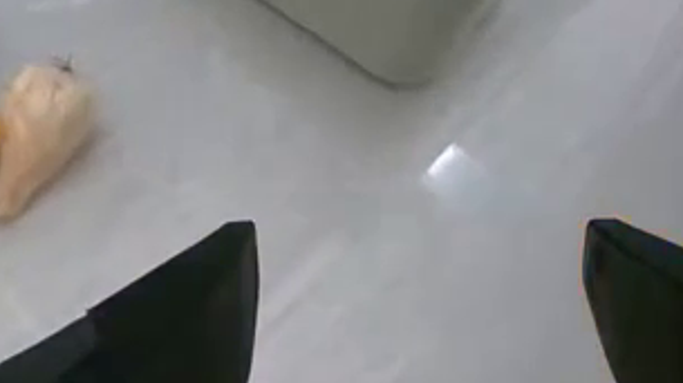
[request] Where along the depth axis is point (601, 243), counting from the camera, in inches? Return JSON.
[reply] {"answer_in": 3.9}
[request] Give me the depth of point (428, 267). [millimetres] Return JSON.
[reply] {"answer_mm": 332}
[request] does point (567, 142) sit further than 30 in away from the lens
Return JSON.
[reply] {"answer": false}
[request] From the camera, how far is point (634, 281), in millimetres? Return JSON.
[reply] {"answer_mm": 90}
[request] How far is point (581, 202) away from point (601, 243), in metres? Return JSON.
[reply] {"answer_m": 0.275}
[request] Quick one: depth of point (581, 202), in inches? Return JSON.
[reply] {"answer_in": 14.2}
